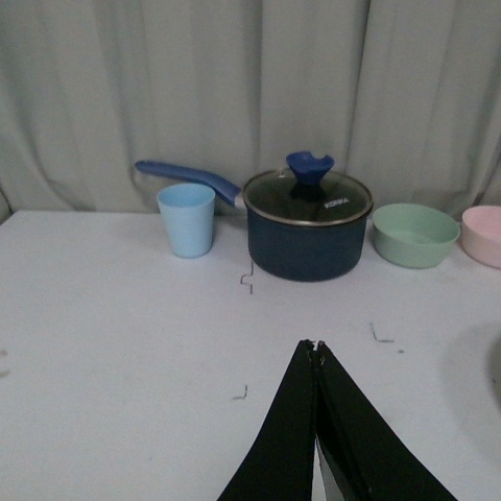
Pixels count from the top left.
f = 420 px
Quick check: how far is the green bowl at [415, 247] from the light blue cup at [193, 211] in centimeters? 29.2 cm.
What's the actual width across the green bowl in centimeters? 11.4 cm.
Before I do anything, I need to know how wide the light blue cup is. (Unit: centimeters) 6.3 cm.
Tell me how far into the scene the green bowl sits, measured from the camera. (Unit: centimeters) 54.5 cm.
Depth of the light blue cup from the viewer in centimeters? 52.9 cm.
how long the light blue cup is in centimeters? 10.3 cm.
